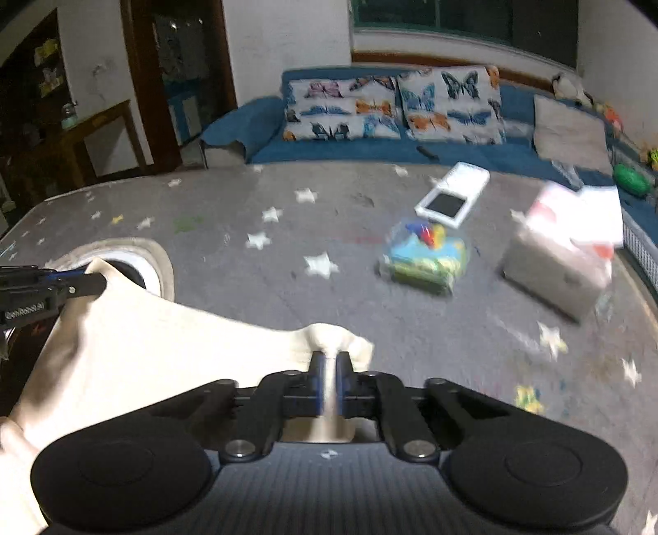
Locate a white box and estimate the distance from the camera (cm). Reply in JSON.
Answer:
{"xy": [564, 264], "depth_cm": 17.4}

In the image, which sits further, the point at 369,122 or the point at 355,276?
the point at 369,122

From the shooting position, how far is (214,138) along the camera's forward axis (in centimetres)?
112.3

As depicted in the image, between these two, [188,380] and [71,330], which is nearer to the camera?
[188,380]

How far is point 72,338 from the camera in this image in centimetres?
17.4

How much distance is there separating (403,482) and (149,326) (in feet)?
0.647

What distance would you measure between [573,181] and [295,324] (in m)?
1.674

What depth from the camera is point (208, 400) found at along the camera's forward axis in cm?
7.6

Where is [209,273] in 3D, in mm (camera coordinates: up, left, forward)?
(9, 105, 249)

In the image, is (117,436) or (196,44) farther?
(196,44)

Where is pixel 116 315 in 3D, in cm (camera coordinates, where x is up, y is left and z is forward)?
(-2.4, 16.6, 19.3)

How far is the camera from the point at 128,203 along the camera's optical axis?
379 mm

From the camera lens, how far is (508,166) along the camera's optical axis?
120.9 centimetres

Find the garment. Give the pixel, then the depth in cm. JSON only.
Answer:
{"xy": [136, 350], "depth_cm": 17.6}

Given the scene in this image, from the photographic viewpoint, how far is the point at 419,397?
8.4 centimetres

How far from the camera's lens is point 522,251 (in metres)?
0.199

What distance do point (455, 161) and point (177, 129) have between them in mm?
2774

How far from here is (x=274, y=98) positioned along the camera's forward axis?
1.482m

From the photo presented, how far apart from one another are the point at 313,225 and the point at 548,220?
21.2 centimetres

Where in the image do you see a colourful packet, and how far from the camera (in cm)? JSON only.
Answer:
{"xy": [428, 255], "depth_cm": 22.3}
